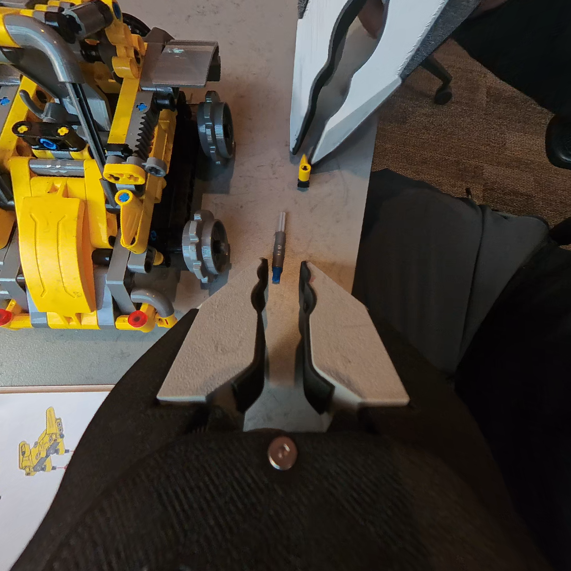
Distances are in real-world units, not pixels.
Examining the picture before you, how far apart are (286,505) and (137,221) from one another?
11.5 cm

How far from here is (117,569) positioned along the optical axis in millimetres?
37

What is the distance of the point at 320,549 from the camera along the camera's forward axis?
0.04m

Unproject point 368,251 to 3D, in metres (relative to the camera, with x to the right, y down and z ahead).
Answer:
(0.092, -0.038, 0.266)

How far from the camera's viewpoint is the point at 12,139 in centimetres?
10.8

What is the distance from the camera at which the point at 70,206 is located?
0.10m

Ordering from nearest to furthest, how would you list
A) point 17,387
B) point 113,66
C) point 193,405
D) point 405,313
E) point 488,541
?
point 488,541 < point 193,405 < point 113,66 < point 17,387 < point 405,313

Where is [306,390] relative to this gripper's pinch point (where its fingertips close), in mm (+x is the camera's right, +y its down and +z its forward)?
(7, 49, -75)

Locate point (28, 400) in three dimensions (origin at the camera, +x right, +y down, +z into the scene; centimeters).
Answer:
(-13.9, 6.2, 13.0)

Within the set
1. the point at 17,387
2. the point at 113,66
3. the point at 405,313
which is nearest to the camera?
the point at 113,66

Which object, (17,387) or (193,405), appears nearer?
(193,405)

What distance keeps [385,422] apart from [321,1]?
194 mm

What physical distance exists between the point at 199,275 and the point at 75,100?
0.258ft

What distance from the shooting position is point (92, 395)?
5.15 inches

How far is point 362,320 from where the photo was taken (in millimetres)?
90

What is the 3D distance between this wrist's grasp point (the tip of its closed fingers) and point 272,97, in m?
0.14

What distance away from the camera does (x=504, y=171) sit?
98.2 cm

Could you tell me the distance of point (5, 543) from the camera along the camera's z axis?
4.49 inches

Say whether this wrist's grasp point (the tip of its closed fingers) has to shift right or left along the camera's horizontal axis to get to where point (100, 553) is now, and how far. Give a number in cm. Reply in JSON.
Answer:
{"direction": "left", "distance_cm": 2.9}

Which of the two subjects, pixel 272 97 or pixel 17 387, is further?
pixel 272 97

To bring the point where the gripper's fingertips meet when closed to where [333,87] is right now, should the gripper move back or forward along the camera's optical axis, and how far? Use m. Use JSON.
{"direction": "forward", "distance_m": 0.039}

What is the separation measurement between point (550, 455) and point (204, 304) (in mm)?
221

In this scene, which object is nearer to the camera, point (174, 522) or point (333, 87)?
point (174, 522)

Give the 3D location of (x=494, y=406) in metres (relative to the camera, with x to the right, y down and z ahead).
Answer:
(0.161, 0.093, 0.185)

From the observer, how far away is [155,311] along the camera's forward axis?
0.12m

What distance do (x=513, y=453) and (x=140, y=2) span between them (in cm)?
45.9

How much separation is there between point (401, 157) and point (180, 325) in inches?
45.84
